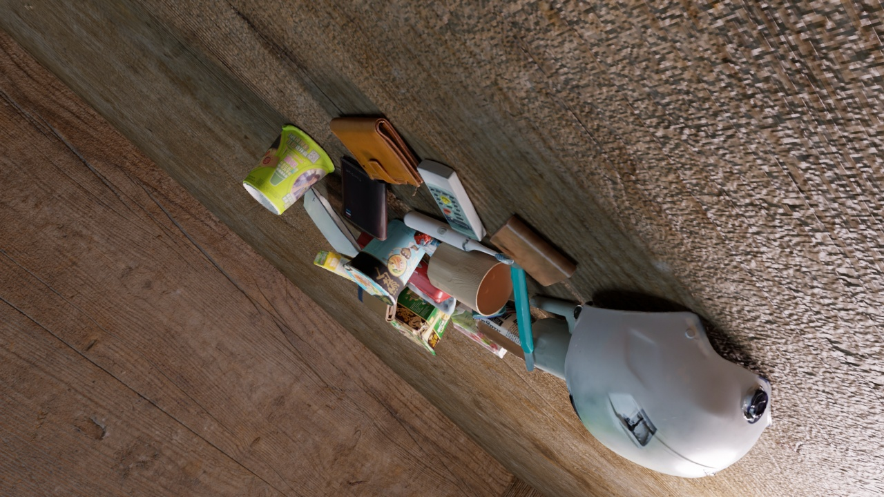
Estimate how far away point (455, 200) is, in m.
0.82
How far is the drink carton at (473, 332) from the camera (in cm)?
123.2
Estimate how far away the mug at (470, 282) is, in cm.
93.8
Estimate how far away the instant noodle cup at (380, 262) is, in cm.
107.4
